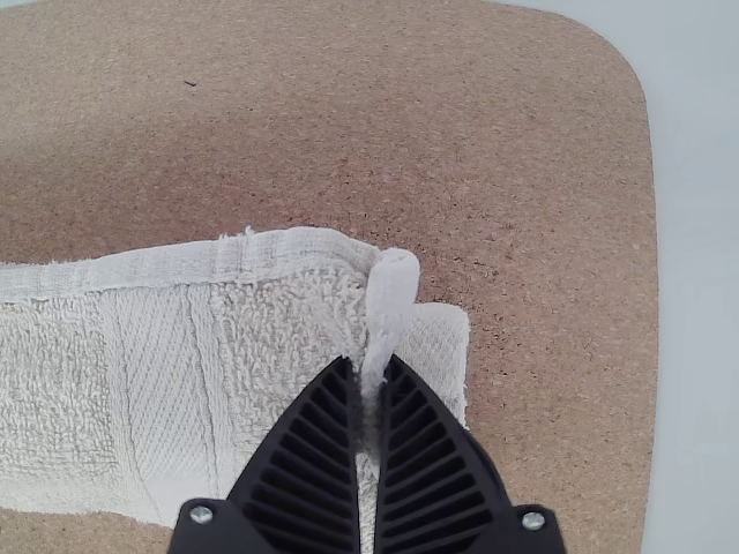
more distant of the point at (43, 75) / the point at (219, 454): the point at (43, 75)
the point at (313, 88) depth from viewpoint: 22 cm
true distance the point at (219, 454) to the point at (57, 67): 18 cm
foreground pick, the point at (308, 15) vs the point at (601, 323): the point at (601, 323)
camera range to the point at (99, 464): 18 cm
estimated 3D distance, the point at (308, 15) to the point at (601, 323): 16 cm
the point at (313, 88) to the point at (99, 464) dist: 15 cm
